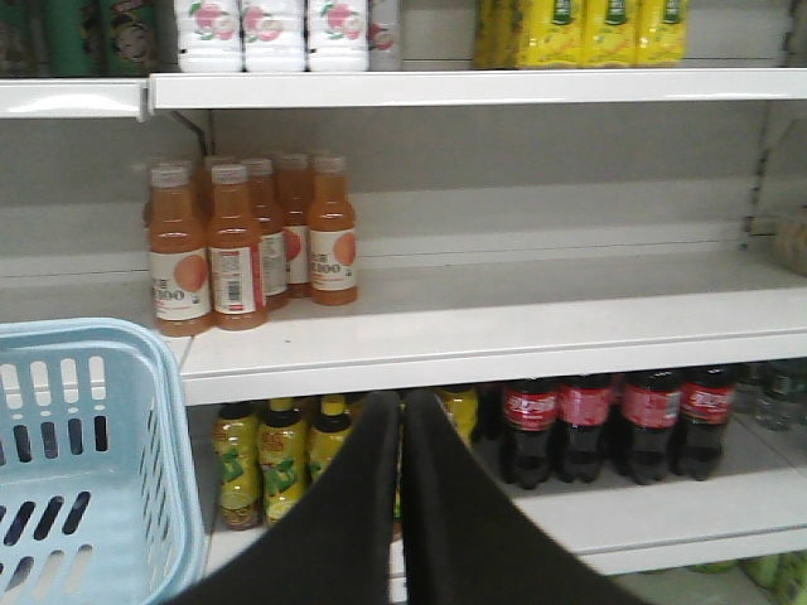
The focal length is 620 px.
Can you tell how far the basket @ x=102, y=517 is from the camera?
0.439 meters
What is the lateral distance, with direction, from the gripper tips to the basket @ x=102, y=517?
0.205 meters left
To aim at the basket @ x=102, y=517, must I shift up or down in what my camera sees?
down
